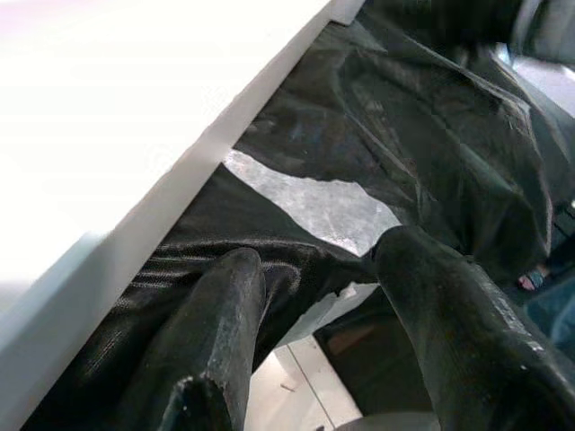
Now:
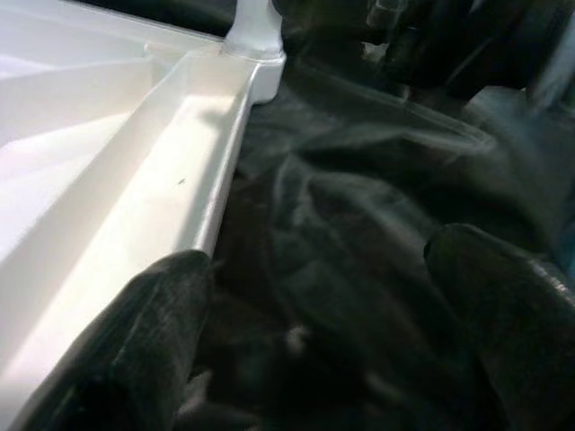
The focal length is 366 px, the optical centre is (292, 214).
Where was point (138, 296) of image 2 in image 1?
on the gripper
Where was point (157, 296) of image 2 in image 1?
on the gripper
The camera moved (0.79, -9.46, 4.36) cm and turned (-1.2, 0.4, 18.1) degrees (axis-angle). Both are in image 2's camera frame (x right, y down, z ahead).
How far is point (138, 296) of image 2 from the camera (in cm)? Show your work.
Same point in image 1: it moves with the camera, so can't triangulate
Estimated depth: about 6.7 cm
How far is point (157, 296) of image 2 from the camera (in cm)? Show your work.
Same point in image 1: it moves with the camera, so can't triangulate
Estimated depth: about 6.9 cm
